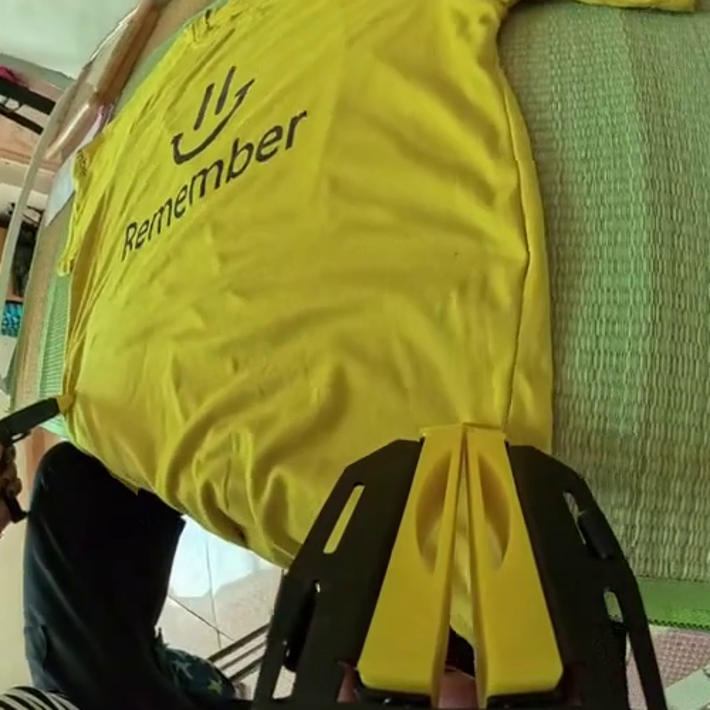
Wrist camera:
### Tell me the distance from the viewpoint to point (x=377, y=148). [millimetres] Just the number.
271

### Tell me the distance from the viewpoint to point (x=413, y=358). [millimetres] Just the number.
221

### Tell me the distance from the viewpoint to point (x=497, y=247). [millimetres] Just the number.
205

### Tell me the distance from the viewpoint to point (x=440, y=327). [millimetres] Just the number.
216

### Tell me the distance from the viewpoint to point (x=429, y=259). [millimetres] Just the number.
229

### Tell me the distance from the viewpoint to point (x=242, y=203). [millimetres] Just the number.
353

